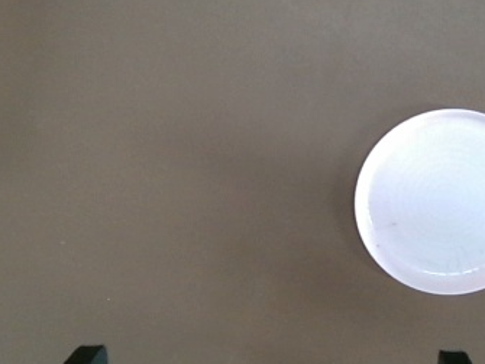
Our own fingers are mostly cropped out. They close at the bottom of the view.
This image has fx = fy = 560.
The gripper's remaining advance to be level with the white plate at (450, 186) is 38.9 centimetres.
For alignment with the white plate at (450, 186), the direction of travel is right.
